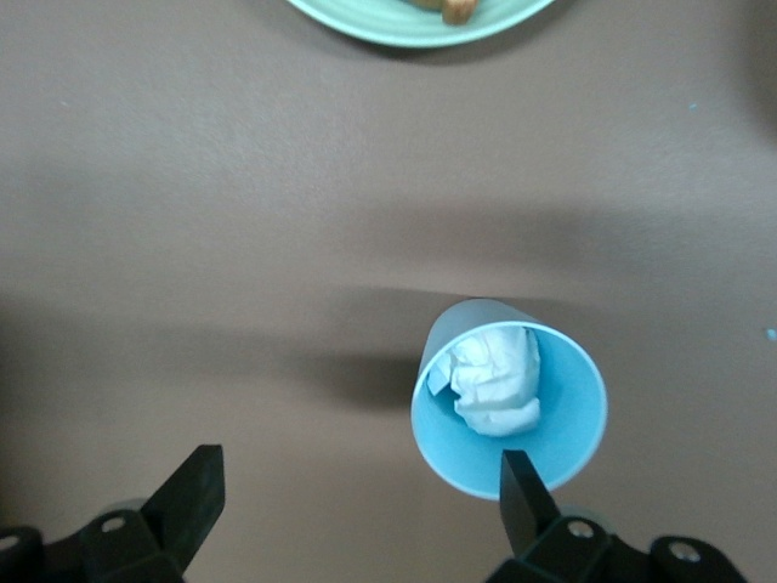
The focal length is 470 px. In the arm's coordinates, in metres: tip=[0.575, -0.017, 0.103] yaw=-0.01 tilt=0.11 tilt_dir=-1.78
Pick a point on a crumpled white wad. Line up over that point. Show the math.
Crumpled white wad: pixel (495, 380)
Going straight down, the gripper lands at: (378, 370)
Error right in the picture ~ 0.059 m
Error up in the picture ~ 0.009 m, after correcting for the viewing angle (in raw pixels, the point is below the landing spot)
Picture right, in the arm's axes = (cos(yaw), sin(yaw)) = (cos(-0.01), sin(-0.01)) = (1.000, -0.010)
Picture up, in the arm's axes = (-sin(yaw), cos(yaw)) = (0.010, 1.000)
Move = error right * picture right + error up * picture up = 0.059 * (1.000, -0.010) + 0.009 * (0.010, 1.000) = (0.059, 0.008) m
New position = tip + move = (0.575, -0.017) + (0.059, 0.008) = (0.634, -0.009) m
Length of the move = sqrt(0.059**2 + 0.008**2) = 0.060 m
Lined up to begin with (within 0.02 m)? 0.060 >= 0.02, so no
